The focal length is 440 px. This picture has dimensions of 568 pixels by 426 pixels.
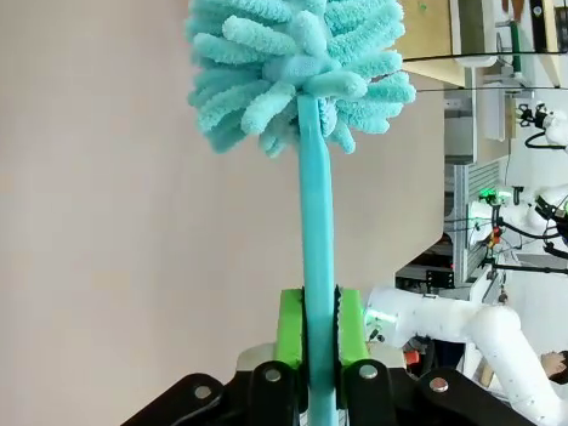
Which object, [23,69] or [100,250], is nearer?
[23,69]

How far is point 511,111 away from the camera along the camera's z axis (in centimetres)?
238.4

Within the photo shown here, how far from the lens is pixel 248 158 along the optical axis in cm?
53.2

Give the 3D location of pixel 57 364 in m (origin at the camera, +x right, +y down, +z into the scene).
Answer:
(-0.204, 0.137, 0.344)

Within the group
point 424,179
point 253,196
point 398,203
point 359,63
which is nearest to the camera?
point 359,63

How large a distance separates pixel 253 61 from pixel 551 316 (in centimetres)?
436.5

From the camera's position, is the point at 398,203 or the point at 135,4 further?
the point at 398,203

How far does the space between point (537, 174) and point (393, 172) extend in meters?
3.04

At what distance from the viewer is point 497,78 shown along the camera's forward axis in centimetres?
216.3

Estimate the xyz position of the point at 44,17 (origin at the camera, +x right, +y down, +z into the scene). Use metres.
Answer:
(-0.204, -0.162, 0.307)

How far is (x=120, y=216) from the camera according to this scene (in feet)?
1.30

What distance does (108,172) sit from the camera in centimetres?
38.0

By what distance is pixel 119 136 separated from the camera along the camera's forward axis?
387 mm

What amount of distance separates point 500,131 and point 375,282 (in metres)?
1.82

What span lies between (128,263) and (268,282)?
22.4cm

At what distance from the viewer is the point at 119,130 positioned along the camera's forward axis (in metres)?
0.39

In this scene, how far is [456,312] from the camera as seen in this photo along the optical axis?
40.39 inches

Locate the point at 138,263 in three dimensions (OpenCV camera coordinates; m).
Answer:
(-0.143, 0.050, 0.416)

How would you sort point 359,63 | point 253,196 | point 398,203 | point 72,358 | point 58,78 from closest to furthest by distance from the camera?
1. point 359,63
2. point 58,78
3. point 72,358
4. point 253,196
5. point 398,203

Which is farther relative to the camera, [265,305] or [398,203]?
[398,203]

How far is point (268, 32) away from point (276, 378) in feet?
0.34

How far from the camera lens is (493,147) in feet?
7.35

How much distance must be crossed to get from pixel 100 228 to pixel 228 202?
0.562 feet
